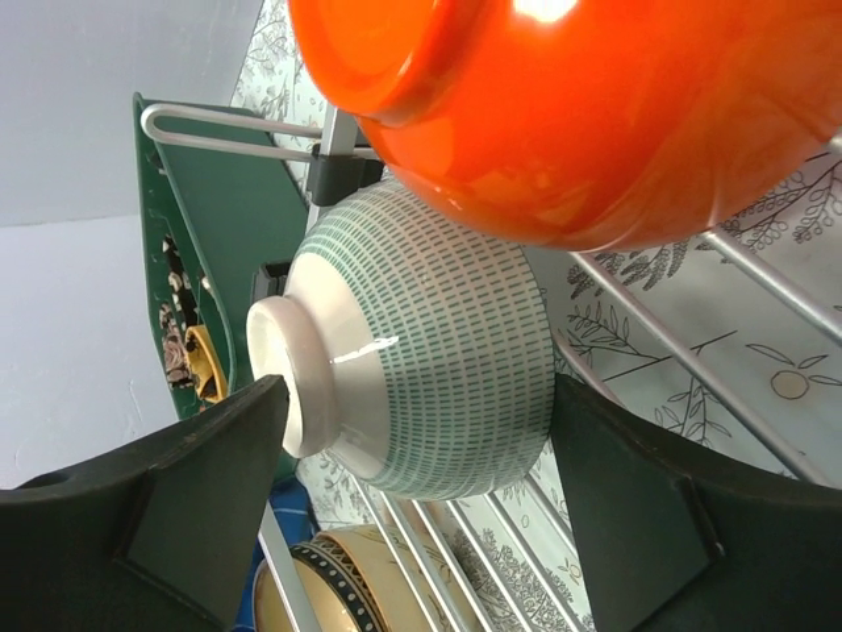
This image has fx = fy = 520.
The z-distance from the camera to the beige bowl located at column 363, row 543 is 26 centimetres.
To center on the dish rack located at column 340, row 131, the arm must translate left.
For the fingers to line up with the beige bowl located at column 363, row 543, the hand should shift 3 centimetres left.
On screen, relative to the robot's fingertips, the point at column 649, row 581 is lower.
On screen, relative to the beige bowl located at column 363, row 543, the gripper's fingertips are higher.
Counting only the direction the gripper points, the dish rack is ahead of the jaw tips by 8 centimetres.
